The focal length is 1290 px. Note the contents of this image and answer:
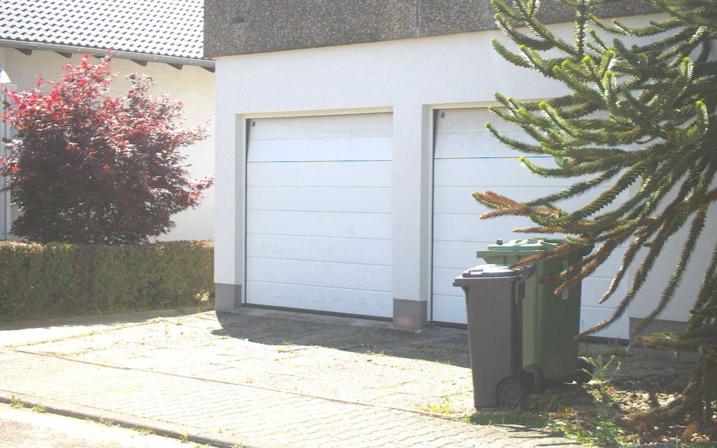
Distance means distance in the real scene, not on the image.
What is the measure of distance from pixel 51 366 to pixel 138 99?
6942 mm

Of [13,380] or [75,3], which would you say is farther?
[75,3]

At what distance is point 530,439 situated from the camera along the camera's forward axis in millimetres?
7846

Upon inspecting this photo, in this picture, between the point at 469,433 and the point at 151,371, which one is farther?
the point at 151,371

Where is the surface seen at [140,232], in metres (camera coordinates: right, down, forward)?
(-2.95, 0.12, 17.49)

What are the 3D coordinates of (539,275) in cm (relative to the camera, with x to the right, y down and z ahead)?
(120, 34, 860)

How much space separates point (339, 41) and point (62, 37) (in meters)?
7.70

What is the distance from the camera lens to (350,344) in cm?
1198

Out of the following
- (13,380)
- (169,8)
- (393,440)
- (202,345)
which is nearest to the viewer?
(393,440)

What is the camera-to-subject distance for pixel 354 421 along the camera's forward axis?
8566mm

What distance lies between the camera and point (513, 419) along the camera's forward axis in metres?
8.39

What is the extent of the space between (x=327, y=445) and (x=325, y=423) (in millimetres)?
701

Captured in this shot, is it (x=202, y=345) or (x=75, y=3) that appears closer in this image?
(x=202, y=345)

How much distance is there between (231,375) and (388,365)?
1.30 m

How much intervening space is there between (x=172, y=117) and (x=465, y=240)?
7086 millimetres

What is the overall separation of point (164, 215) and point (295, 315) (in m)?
4.33

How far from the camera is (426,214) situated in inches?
495

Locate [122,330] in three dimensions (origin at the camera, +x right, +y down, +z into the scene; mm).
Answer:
(-2418, 1086, 13261)

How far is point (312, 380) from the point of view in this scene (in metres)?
10.1

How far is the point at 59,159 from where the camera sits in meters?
16.4

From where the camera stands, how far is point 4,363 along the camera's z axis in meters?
11.3

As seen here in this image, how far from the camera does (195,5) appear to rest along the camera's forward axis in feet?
80.0

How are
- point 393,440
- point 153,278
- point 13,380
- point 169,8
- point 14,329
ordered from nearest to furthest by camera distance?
point 393,440, point 13,380, point 14,329, point 153,278, point 169,8
